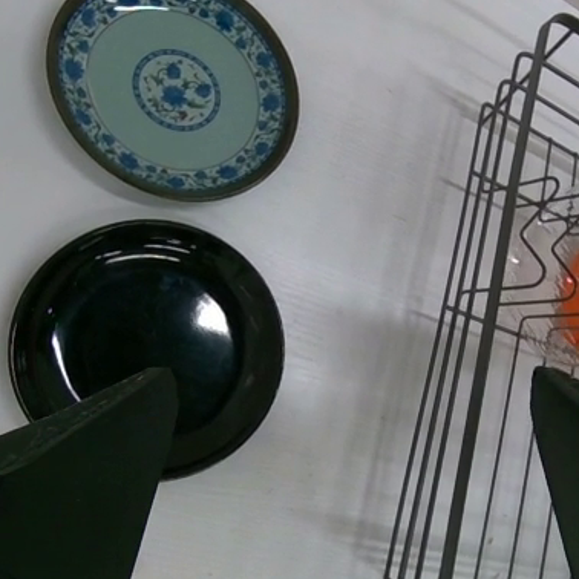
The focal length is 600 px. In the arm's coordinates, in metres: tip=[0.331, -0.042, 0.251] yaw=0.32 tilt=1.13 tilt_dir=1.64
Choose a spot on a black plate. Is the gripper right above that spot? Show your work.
Black plate: at (138, 294)
Where the gripper would land: (179, 405)
Error right in the picture ≈ -0.028 m
Error up in the picture ≈ 0.063 m
Picture right, in the arm's axes = (cos(yaw), sin(yaw)) = (cos(0.32), sin(0.32)) = (0.949, 0.315)
Picture up, in the arm's axes = (-sin(yaw), cos(yaw)) = (-0.315, 0.949)
Move = error right × picture right + error up × picture up = -0.028 × (0.949, 0.315) + 0.063 × (-0.315, 0.949) = (-0.046, 0.051) m
Goal = tip + move = (0.331, -0.042) + (-0.046, 0.051) = (0.285, 0.009) m
Distance to move = √((-0.046)² + 0.051²) = 0.069 m
Lined up (within 0.02 m)? 0.069 ≥ 0.02, so no
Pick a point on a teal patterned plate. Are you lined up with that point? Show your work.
Teal patterned plate: at (172, 80)
Where the gripper would land: (179, 405)
Error right in the picture ≈ -0.016 m
Error up in the picture ≈ 0.201 m
Picture right, in the arm's axes = (cos(yaw), sin(yaw)) = (cos(0.32), sin(0.32)) = (0.949, 0.315)
Picture up, in the arm's axes = (-sin(yaw), cos(yaw)) = (-0.315, 0.949)
Move = error right × picture right + error up × picture up = -0.016 × (0.949, 0.315) + 0.201 × (-0.315, 0.949) = (-0.078, 0.186) m
Goal = tip + move = (0.331, -0.042) + (-0.078, 0.186) = (0.253, 0.144) m
Distance to move = √((-0.078)² + 0.186²) = 0.202 m
Lined up (within 0.02 m)? 0.202 ≥ 0.02, so no
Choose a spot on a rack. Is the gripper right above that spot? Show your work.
Rack: at (478, 567)
Where the gripper would land: (179, 405)
Error right in the picture ≈ 0.222 m
Error up in the picture ≈ -0.119 m
Picture right, in the arm's axes = (cos(yaw), sin(yaw)) = (cos(0.32), sin(0.32)) = (0.949, 0.315)
Picture up, in the arm's axes = (-sin(yaw), cos(yaw)) = (-0.315, 0.949)
Move = error right × picture right + error up × picture up = 0.222 × (0.949, 0.315) + (-0.119) × (-0.315, 0.949) = (0.248, -0.043) m
Goal = tip + move = (0.331, -0.042) + (0.248, -0.043) = (0.579, -0.085) m
Distance to move = √(0.248² + (-0.043)²) = 0.252 m
Lined up (within 0.02 m)? 0.252 ≥ 0.02, so no
